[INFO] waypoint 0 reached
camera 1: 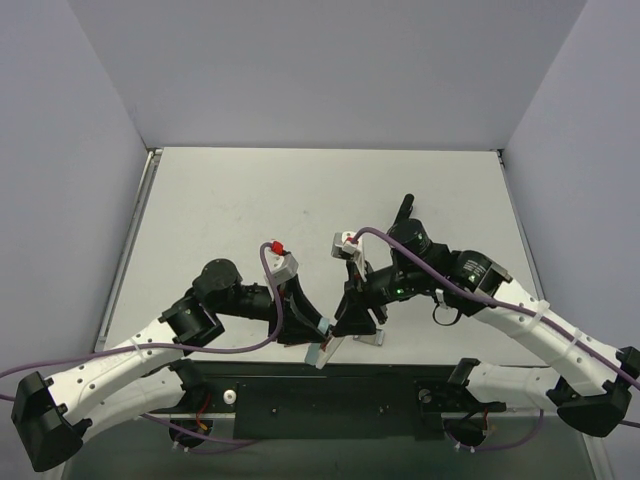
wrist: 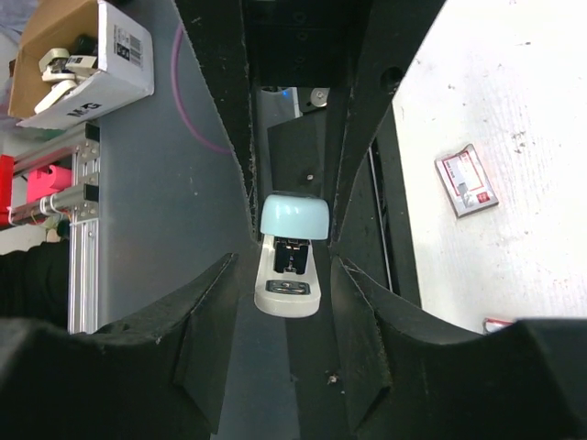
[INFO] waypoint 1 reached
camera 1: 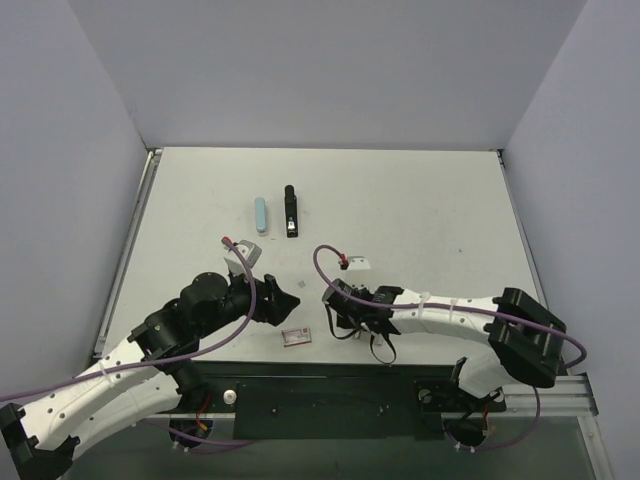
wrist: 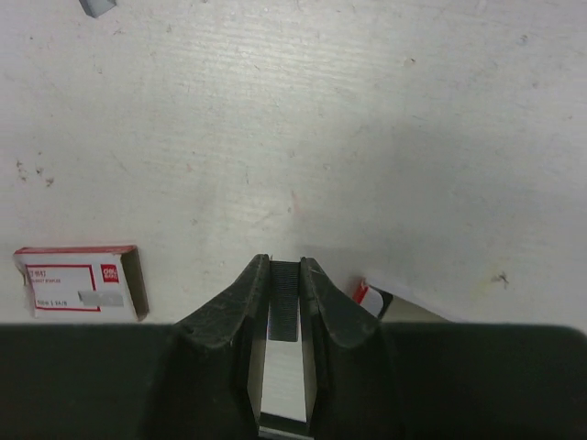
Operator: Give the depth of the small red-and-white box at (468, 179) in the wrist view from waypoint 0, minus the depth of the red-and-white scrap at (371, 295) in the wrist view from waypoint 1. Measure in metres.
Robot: 0.200
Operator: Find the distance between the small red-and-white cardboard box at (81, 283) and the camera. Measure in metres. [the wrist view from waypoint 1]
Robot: 0.188
